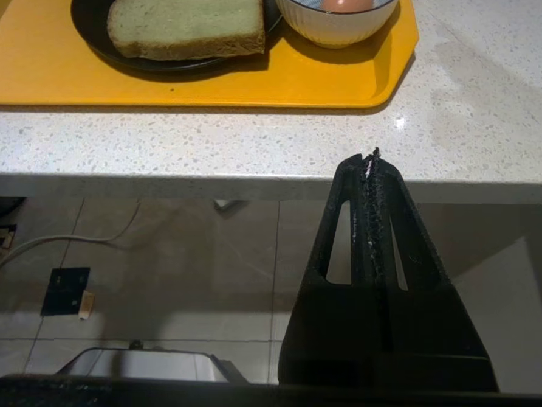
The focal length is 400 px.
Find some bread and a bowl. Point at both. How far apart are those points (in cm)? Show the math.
Bread: pixel (181, 19), depth ≈ 34.1 cm
Bowl: pixel (333, 28), depth ≈ 33.0 cm
Gap across the image ≈ 13.2 cm
Depth gap = 34.1 − 33.0 = 1.1 cm
Straight-line distance = √(gap across the image² + depth gap²) = √(13.2² + 1.1²) = 13.2 cm
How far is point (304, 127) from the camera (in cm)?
33.3
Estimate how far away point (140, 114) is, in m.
0.330
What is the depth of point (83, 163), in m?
0.303
